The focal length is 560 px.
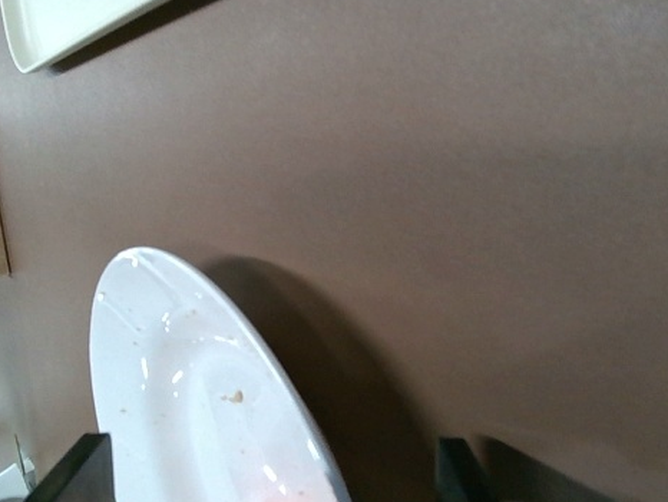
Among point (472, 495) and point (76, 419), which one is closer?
point (472, 495)

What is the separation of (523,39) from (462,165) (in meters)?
0.03

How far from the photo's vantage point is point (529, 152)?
0.413 ft

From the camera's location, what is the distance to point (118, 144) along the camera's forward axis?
301 mm

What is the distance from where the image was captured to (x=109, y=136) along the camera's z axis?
12.13 inches

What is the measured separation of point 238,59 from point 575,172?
0.13 meters

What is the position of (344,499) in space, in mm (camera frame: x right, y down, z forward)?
(3, 65, 145)

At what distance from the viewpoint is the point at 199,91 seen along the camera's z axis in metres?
0.23

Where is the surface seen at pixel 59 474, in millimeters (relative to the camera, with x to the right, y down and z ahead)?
(-63, 51, 124)

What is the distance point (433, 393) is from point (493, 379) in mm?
22

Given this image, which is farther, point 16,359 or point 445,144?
point 16,359

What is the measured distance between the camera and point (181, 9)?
22.6 cm

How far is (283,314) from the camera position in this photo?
0.21 meters

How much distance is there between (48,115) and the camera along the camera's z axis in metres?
0.39

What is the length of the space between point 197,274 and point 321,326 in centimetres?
4.7

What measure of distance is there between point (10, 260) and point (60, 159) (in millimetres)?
262

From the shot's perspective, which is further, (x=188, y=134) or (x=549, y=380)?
(x=188, y=134)

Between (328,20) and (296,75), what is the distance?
2.2 cm

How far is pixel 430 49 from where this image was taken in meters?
0.14

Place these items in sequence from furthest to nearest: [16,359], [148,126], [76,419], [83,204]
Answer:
1. [16,359]
2. [76,419]
3. [83,204]
4. [148,126]

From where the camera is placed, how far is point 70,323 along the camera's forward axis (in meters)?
0.45

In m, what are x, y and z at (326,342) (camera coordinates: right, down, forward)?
(-0.003, 0.032, 0.195)

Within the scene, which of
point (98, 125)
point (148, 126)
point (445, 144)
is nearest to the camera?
point (445, 144)
